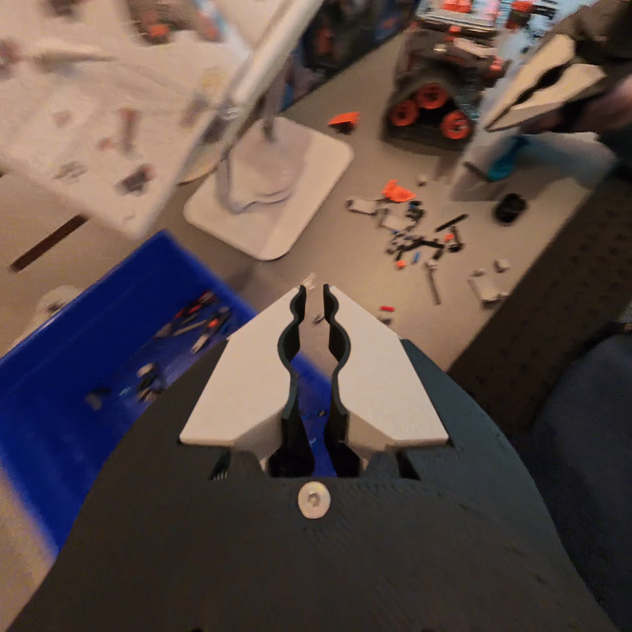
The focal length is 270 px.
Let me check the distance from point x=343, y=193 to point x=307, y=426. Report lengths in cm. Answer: roughly 31.1 centimetres
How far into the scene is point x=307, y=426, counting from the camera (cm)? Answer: roughly 28.6 centimetres
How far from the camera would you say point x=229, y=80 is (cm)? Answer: roughly 18.2 centimetres
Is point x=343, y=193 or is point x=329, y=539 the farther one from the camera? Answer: point x=343, y=193
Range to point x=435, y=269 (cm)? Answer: roughly 33.5 centimetres
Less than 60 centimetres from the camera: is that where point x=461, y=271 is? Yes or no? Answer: yes
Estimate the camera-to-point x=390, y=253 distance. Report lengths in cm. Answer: roughly 34.5 centimetres
